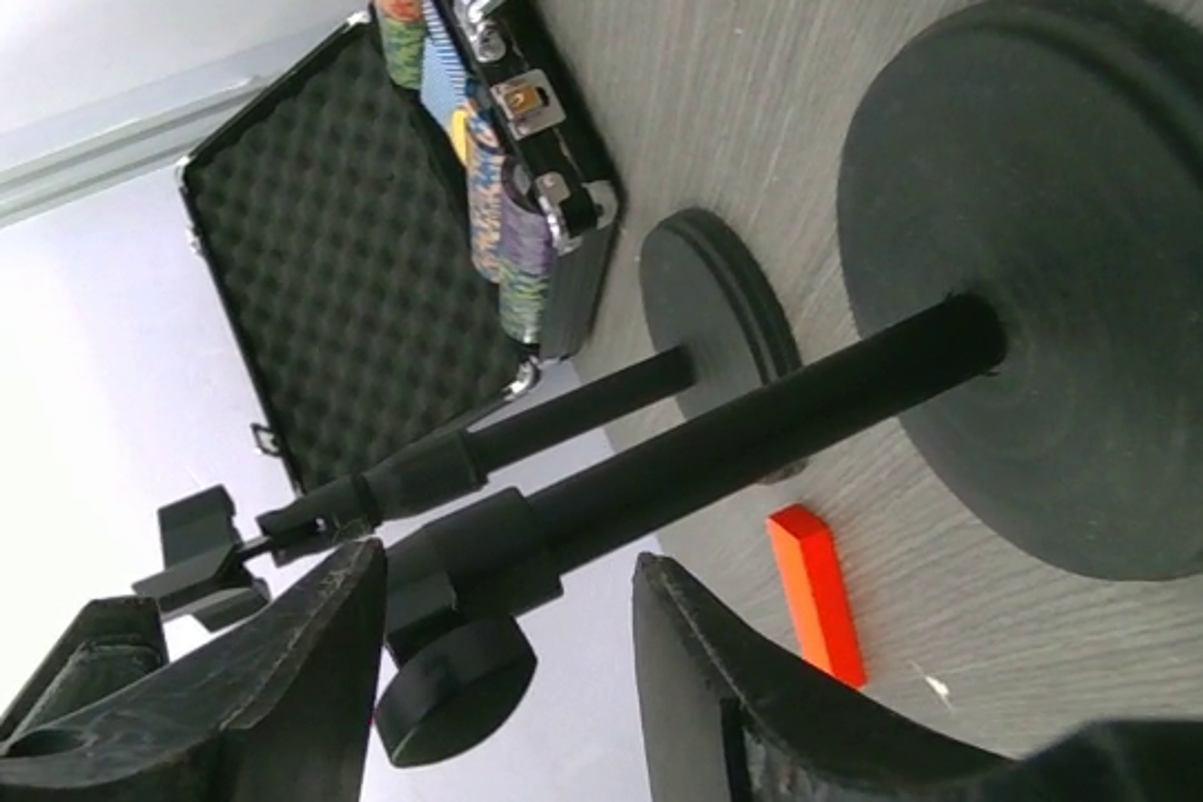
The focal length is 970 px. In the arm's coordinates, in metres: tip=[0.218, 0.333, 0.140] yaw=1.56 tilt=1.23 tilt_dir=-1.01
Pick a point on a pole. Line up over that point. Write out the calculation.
Pole: pixel (734, 444)
Spot straight below the gripper: (1103, 325)
Error right in the image ≈ -0.006 m
Error up in the image ≈ -0.016 m
Image right, in the arm's axes = (cos(yaw), sin(yaw)) = (cos(1.56), sin(1.56)) = (0.011, 1.000)
Image up, in the arm's axes = (-sin(yaw), cos(yaw)) = (-1.000, 0.011)
Move = error right * image right + error up * image up = -0.006 * (0.011, 1.000) + (-0.016) * (-1.000, 0.011) = (0.016, -0.006) m
Target = tip + move = (0.218, 0.333) + (0.016, -0.006) = (0.234, 0.327) m
Distance to move = sqrt(0.016^2 + (-0.006)^2) = 0.017 m
Already lined up (within 0.02 m)? 0.017 < 0.02, so yes
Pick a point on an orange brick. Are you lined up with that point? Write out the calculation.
Orange brick: pixel (814, 595)
Spot straight below the gripper: (1103, 325)
Error right in the image ≈ 0.043 m, ignoring height (the point only appears left of the landing spot because of the viewpoint)
Error up in the image ≈ -0.215 m
Image right, in the arm's axes = (cos(yaw), sin(yaw)) = (cos(1.56), sin(1.56)) = (0.011, 1.000)
Image up, in the arm's axes = (-sin(yaw), cos(yaw)) = (-1.000, 0.011)
Move = error right * image right + error up * image up = 0.043 * (0.011, 1.000) + (-0.215) * (-1.000, 0.011) = (0.215, 0.041) m
Target = tip + move = (0.218, 0.333) + (0.215, 0.041) = (0.433, 0.374) m
Distance to move = sqrt(0.215^2 + 0.041^2) = 0.219 m
Lined up (within 0.02 m)? 0.219 >= 0.02, so no
